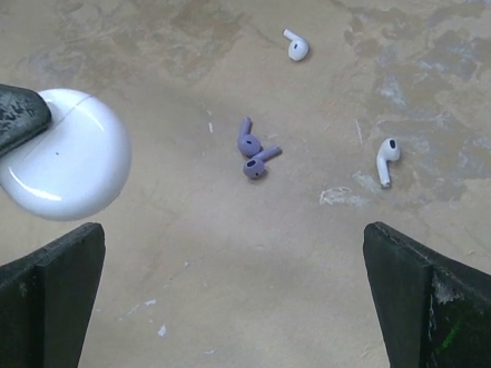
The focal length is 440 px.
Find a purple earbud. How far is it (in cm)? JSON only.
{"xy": [255, 168], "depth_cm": 31.3}
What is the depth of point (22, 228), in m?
0.364
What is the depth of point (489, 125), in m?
0.291
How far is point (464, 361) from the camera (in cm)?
8.5
